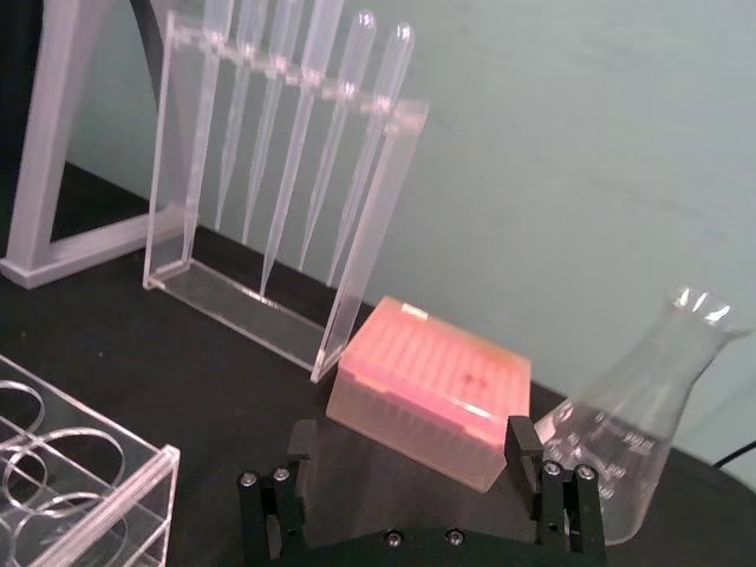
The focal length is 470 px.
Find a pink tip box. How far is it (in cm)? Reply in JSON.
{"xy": [431, 390], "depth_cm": 26.6}
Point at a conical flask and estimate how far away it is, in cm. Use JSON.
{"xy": [637, 438], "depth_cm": 25.2}
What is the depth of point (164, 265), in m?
0.356
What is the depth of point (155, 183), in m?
0.315
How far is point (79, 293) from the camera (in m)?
0.324
